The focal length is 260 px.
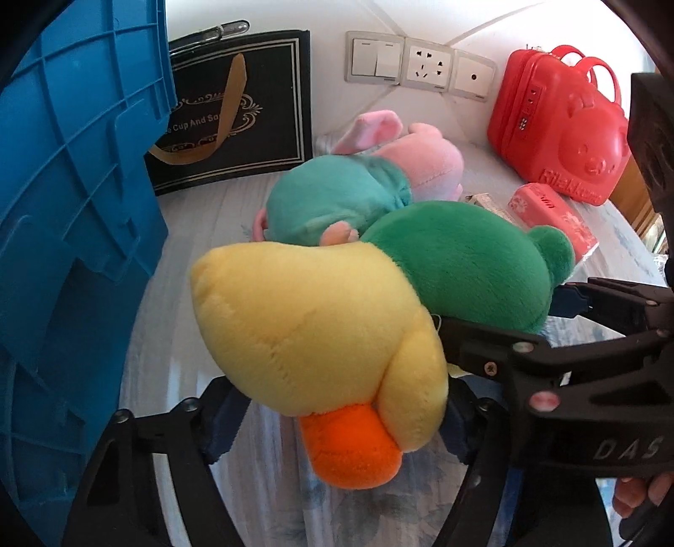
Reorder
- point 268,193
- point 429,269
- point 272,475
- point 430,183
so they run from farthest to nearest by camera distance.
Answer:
point 268,193 → point 430,183 → point 272,475 → point 429,269

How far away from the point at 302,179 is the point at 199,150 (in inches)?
6.90

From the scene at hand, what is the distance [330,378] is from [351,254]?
4.1 cm

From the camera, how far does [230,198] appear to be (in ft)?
0.854

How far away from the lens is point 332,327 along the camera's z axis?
0.069 metres

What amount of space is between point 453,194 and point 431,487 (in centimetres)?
20.7

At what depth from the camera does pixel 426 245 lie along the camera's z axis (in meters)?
0.097

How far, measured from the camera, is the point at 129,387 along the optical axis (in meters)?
0.141

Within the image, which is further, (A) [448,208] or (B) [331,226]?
(B) [331,226]

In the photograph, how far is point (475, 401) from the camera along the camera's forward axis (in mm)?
73

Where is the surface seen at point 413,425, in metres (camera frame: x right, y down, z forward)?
(0.023, 0.043, 0.069)

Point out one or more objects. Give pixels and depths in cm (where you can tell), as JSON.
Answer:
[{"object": "pale patterned tabletop", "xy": [177, 336], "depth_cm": 17.0}, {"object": "blue plastic crate", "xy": [76, 219]}, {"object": "socket", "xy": [426, 63]}, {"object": "duck plush", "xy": [319, 336], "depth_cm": 6.7}, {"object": "red plastic case", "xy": [555, 126]}, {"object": "black gift bag", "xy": [269, 118], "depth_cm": 22.8}]

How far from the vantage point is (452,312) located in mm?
94

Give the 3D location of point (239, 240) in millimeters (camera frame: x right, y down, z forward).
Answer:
(-90, -42, 224)

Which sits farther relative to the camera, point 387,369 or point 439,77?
point 439,77

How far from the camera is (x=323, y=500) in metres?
0.114

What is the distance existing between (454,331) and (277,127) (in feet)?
0.875

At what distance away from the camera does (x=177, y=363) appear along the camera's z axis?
0.519ft
